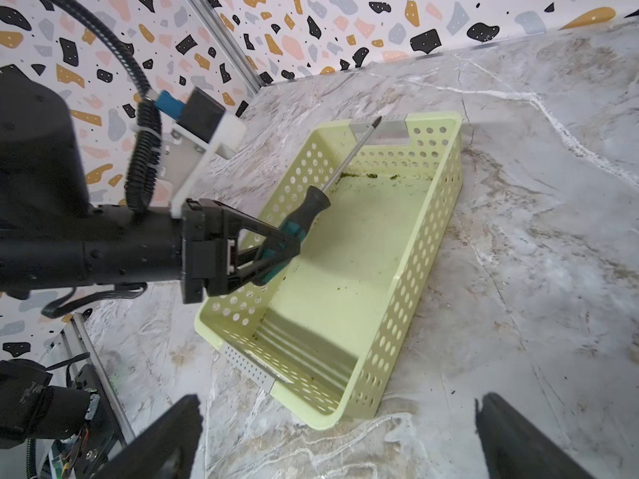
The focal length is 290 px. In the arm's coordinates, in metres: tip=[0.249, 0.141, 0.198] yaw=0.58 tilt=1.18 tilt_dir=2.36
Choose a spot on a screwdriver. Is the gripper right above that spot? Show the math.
Screwdriver: pixel (297, 223)
Where the gripper would land: (445, 449)
Gap right in the picture ≈ -0.081 m
Gap up in the picture ≈ 0.170 m
Picture right, in the arm's axes = (cos(yaw), sin(yaw)) = (cos(0.58), sin(0.58)) = (0.836, 0.548)
Picture up, in the arm's axes = (-sin(yaw), cos(yaw)) = (-0.548, 0.836)
Move = gap right × picture right + gap up × picture up = -0.081 × (0.836, 0.548) + 0.170 × (-0.548, 0.836) = (-0.161, 0.098) m
New position = tip + move = (0.249, 0.141) + (-0.161, 0.098) = (0.088, 0.239) m
Distance to move = √((-0.161)² + 0.098²) = 0.188 m
Lined up (within 0.02 m)? 0.188 ≥ 0.02, so no
